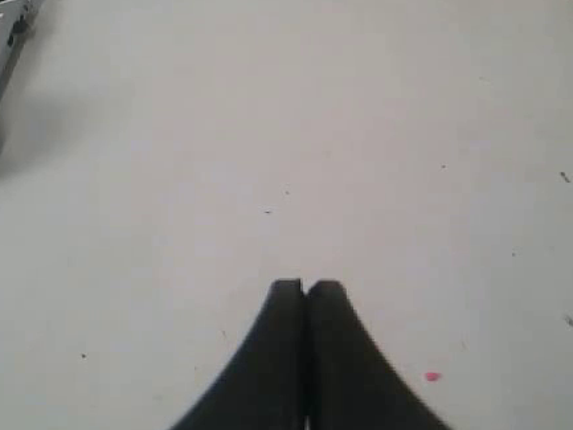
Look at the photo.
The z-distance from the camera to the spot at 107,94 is thirty-seven centimetres.
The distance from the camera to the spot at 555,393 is twenty centimetres.
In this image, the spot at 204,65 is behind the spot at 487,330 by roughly sixteen centimetres.
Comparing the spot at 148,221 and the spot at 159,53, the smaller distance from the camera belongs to the spot at 148,221.
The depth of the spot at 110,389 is twenty-four centimetres.
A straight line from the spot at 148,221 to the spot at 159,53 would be fifteen centimetres long.
